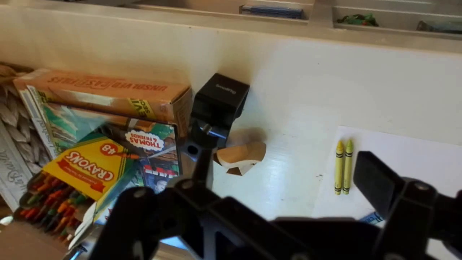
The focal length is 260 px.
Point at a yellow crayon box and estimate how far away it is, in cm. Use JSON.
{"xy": [90, 166], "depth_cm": 32.4}
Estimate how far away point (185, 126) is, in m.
0.35
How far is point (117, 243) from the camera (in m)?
0.08
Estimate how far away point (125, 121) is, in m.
0.34
